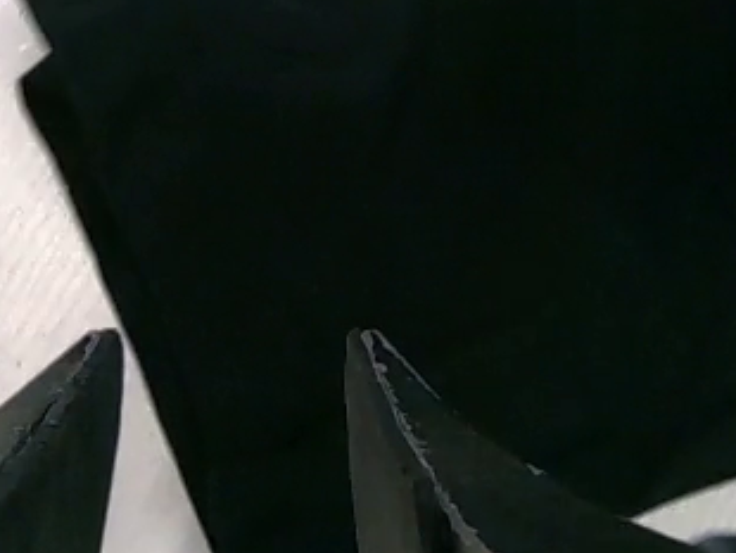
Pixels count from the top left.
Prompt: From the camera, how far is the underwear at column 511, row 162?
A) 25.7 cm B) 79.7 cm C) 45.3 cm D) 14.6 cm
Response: A)

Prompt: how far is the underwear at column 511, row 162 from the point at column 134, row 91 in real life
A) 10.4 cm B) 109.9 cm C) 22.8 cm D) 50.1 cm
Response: A)

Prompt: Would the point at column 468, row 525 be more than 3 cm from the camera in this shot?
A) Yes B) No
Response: A)

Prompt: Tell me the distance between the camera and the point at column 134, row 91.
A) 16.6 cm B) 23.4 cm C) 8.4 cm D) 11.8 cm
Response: B)

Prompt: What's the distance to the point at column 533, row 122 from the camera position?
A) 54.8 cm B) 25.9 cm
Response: B)

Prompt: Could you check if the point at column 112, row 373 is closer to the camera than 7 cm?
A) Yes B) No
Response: B)

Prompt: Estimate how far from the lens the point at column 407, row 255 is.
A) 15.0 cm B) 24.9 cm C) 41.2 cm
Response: B)

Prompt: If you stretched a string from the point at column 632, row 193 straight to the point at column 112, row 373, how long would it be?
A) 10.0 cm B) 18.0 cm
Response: B)

